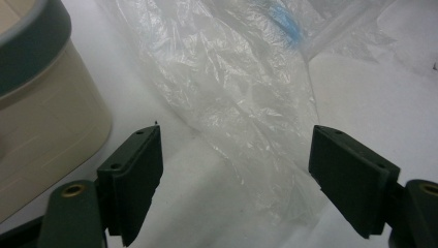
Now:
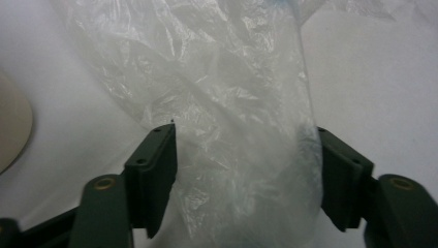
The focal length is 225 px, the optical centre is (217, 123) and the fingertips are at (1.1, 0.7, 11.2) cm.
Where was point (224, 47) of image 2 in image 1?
[255, 79]
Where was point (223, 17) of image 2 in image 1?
[255, 59]
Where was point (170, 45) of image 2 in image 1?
[216, 76]
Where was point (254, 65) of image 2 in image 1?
[277, 92]
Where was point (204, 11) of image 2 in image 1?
[241, 55]
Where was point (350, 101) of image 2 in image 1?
[345, 120]
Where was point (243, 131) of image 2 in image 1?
[272, 137]
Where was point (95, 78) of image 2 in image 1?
[158, 91]
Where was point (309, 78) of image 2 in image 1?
[316, 101]
